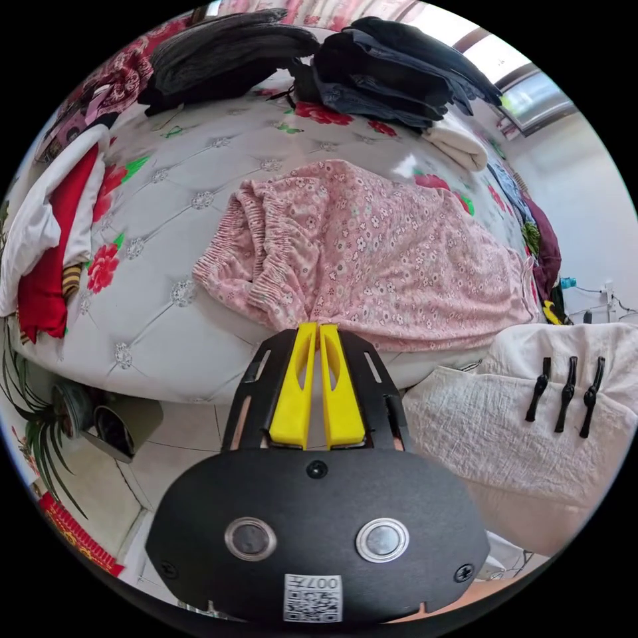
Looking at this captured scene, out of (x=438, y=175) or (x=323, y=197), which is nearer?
(x=323, y=197)

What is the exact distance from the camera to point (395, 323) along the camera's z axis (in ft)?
0.88

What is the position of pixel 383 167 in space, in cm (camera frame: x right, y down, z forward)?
(13.7, -35.0, 32.2)

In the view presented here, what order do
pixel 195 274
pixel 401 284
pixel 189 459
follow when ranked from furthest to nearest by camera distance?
1. pixel 189 459
2. pixel 401 284
3. pixel 195 274

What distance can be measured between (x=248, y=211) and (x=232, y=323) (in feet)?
0.49

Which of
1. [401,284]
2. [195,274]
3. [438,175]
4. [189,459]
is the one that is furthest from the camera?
[189,459]

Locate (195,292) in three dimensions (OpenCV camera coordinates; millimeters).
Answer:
(-166, -42, 210)

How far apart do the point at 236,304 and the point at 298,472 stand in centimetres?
19.5

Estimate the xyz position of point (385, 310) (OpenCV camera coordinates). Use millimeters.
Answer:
(93, -19, 265)

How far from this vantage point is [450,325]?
0.989ft

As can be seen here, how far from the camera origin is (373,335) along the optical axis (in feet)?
0.83

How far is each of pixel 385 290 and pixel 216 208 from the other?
0.29m

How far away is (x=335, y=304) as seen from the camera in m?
0.24

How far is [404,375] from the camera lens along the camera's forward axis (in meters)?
0.28

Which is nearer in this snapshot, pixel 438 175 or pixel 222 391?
pixel 222 391

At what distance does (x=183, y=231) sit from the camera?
21.3 centimetres

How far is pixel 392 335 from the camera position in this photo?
0.25 metres

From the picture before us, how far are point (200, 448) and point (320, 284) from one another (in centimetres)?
143.4

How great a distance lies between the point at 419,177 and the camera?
0.35 metres

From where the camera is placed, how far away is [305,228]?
23.1 centimetres

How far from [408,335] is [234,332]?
0.790ft

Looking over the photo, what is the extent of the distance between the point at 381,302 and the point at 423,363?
0.439 ft
